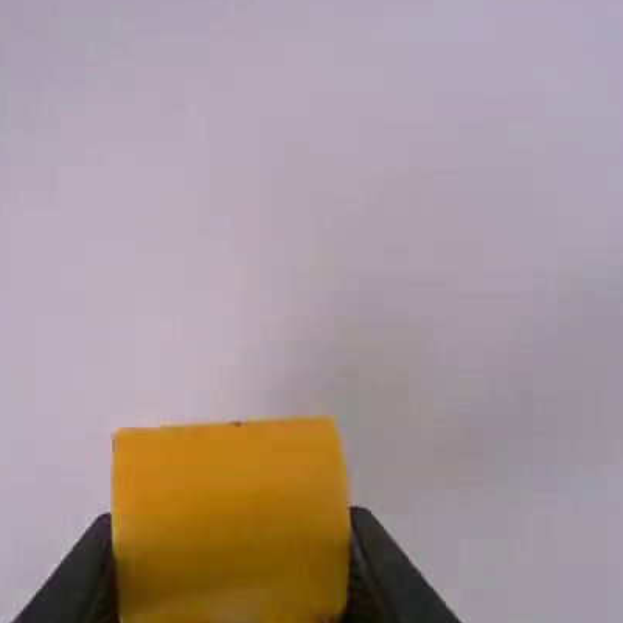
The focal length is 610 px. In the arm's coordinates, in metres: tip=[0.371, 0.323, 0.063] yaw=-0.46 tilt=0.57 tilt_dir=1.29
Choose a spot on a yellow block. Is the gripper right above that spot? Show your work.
Yellow block: at (232, 518)
Going straight down, the gripper lands at: (240, 545)
Offset right in the image: about 0.002 m
Offset up in the image: about 0.008 m
Image right, in the arm's axes = (cos(yaw), sin(yaw)) = (cos(-0.46), sin(-0.46)) = (0.896, -0.444)
Image up, in the arm's axes = (-sin(yaw), cos(yaw)) = (0.444, 0.896)
Move = offset right * image right + offset up * image up = 0.002 * (0.896, -0.444) + 0.008 * (0.444, 0.896) = (0.005, 0.006) m
Goal = tip + move = (0.371, 0.323) + (0.005, 0.006) = (0.376, 0.329) m
Distance to move = sqrt(0.005^2 + 0.006^2) = 0.008 m
Lined up (within 0.02 m)? 0.008 < 0.02, so yes
